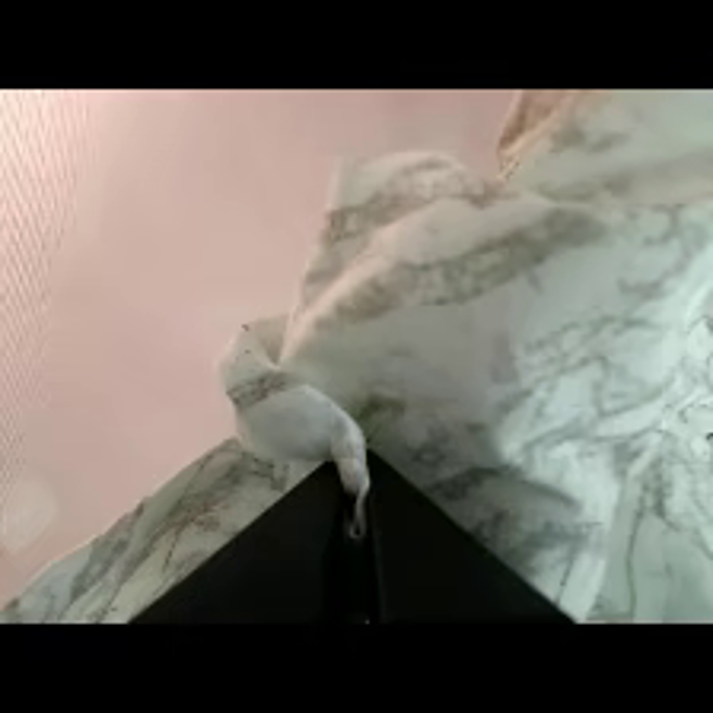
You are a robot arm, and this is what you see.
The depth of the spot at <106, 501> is 7.4in.
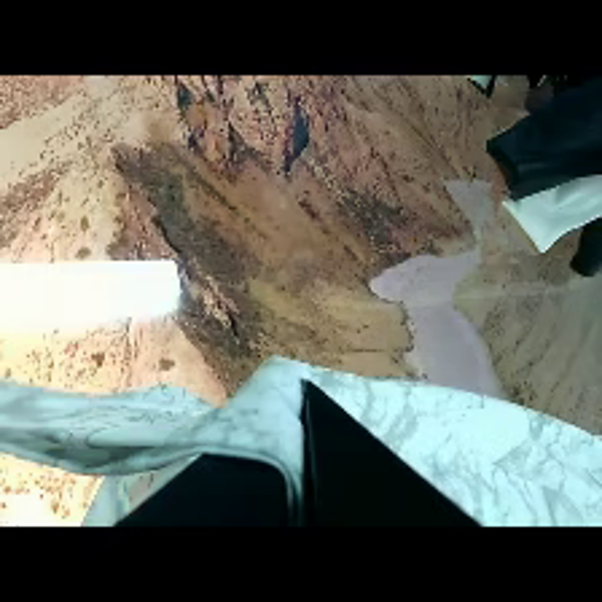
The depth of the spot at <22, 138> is 21.7in.
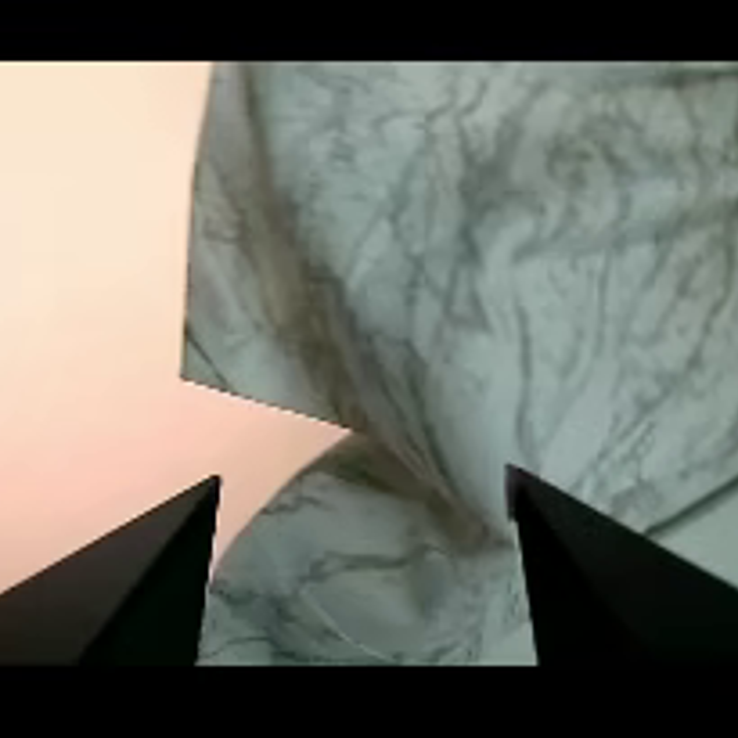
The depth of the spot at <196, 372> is 12.2in.
